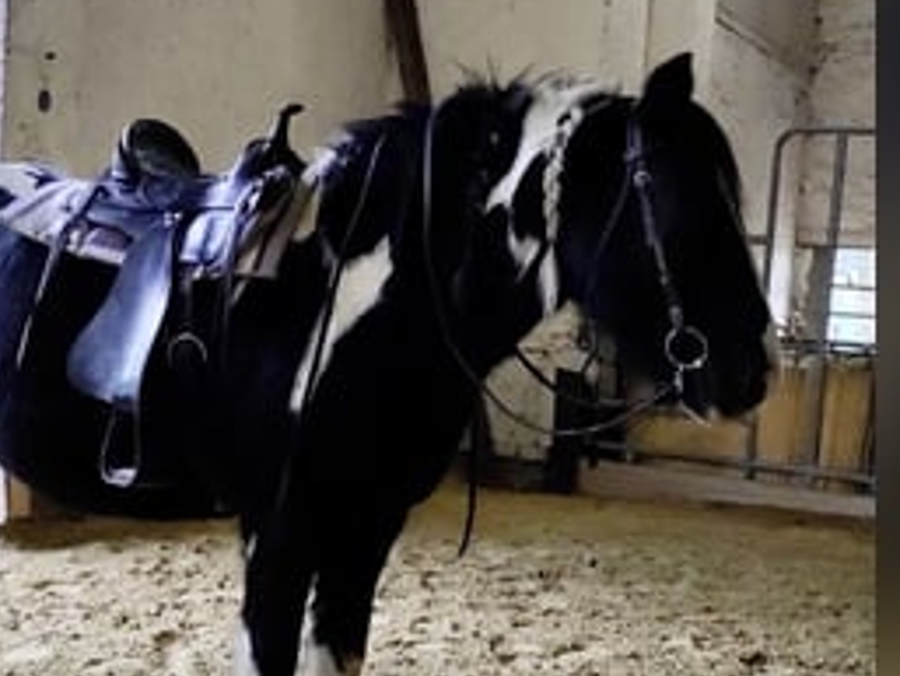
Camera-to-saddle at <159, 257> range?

Roughly 3.22 m.

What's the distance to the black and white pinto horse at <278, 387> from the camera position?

Roughly 3.05 m.

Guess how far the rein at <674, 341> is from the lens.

Roughly 2.81 m.

